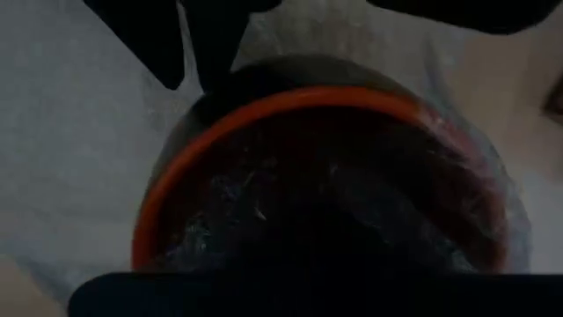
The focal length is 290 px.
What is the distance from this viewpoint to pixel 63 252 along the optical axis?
6.89 inches

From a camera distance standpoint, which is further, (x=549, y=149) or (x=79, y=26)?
(x=549, y=149)

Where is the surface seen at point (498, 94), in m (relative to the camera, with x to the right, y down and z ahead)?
(0.128, -0.039, 0.167)

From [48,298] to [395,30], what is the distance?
267mm

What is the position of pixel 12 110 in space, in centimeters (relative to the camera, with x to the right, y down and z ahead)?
(-14.6, -2.7, 15.3)

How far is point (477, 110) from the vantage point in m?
0.17

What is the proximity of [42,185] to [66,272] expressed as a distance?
0.06 m

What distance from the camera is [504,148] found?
17.6 centimetres

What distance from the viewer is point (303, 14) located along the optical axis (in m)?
0.15

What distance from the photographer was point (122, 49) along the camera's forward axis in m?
0.15

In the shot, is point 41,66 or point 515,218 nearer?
point 41,66

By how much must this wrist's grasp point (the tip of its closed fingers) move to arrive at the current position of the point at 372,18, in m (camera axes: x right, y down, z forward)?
(0.038, -0.095, 0.043)

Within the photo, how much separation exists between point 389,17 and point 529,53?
86mm

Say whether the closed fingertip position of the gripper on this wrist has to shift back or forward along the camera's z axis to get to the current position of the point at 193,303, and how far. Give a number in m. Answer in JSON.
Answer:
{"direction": "back", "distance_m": 0.075}

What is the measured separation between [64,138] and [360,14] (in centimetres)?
17.7

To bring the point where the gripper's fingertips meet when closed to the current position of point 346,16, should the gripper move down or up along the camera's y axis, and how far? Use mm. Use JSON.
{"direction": "up", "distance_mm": 95}

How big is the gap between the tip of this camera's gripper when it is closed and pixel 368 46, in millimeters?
100

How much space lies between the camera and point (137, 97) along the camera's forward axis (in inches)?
6.10

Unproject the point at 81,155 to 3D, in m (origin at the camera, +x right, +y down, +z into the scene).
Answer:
(-0.115, -0.002, 0.161)

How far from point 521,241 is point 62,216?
298 mm

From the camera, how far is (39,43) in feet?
0.48

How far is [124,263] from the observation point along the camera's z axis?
178 mm

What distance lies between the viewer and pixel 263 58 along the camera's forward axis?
5.50 inches
